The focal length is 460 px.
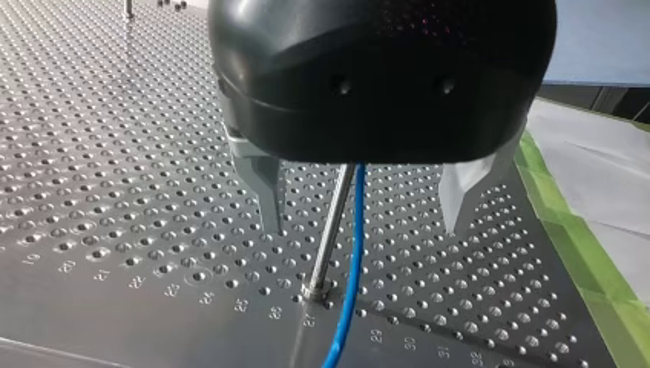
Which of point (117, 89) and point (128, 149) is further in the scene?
point (117, 89)

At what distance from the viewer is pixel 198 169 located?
382 millimetres

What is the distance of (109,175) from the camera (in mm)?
346

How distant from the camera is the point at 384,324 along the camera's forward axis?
0.28 m

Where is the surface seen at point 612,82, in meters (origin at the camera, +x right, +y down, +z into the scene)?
(0.494, -0.204, 0.818)

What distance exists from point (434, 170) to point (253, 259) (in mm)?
239

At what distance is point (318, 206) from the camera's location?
0.37 meters

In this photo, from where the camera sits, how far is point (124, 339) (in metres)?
0.23

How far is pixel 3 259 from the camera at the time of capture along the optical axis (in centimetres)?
25.7

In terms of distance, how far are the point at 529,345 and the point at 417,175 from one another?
0.665ft

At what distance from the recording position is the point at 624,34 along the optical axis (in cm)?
94.8

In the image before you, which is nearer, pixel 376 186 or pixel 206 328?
pixel 206 328

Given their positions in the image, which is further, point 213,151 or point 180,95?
point 180,95

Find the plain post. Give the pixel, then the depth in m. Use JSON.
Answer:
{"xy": [330, 230], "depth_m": 0.261}

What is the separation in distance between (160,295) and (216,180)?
0.13m

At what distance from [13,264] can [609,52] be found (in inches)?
39.46

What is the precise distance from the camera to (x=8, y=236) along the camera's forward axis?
27.3cm

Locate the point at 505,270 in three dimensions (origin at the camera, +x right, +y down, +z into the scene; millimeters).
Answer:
(131, 54, 351)
